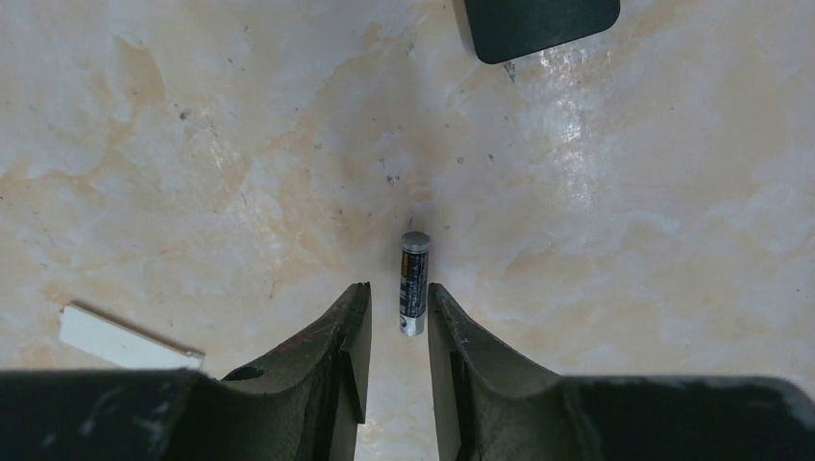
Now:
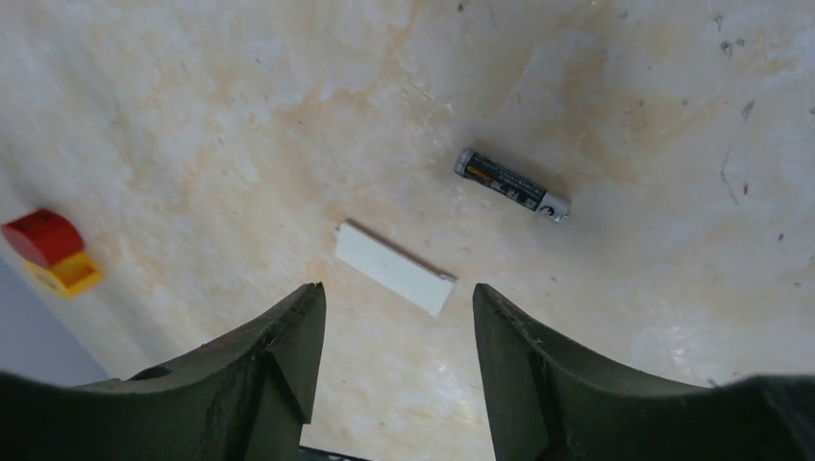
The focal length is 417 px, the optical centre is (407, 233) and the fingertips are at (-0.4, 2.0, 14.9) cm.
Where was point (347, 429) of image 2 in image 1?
out of view
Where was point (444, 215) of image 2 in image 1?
[186, 296]
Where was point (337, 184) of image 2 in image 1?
[58, 265]
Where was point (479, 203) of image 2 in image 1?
[218, 285]
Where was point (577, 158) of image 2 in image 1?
[298, 249]
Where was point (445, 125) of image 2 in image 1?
[178, 216]
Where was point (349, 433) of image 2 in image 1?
out of view
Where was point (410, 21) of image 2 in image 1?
[132, 119]
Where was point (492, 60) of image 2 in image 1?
[217, 164]
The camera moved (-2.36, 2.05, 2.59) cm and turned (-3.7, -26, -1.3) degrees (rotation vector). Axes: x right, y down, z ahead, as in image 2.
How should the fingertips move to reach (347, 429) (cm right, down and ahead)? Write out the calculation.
In image 1: out of view, so can't triangulate
Estimated depth ~ 32.6 cm
Right of the camera ~ -4.8 cm
Down from the camera ~ 15.5 cm
Offset = (right, down, depth) - fingertips = (-4.8, 15.5, 32.6) - (-0.4, 2.0, 14.9) = (-4.4, 13.5, 17.7) cm
Would closing now pinch that exact spot? no
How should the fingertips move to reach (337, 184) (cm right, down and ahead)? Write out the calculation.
In image 1: (58, 265)
Lens distortion: small
Without the rotation = (58, 265) rotated by (3.7, 26, 1.3) degrees = (304, 229)
Parallax in y = 229 - 184 = 45 px
Pixels from centre = 229 - 233 = -4 px
Depth = (focal length * move down - pixels from centre * move ahead) / parallax = (417 * 2.05 - (-4) * 2.59) / 45 = (854.85 - (-10.36)) / 45 = 865.21 / 45 = 19.2 cm
Right of the camera = (x - centre x) * depth / focal length = (337 - 407) * 19.2 / 417 = -3.2 cm
Down from the camera = (y - centre y) * depth / focal length = (184 - 233) * 19.2 / 417 = -2.3 cm
Offset = (right, down, depth) - fingertips = (-3.2, -2.3, 19.2) - (-0.4, 2.0, 14.9) = (-2.8, -4.3, 4.3) cm
Would closing now pinch that exact spot? no
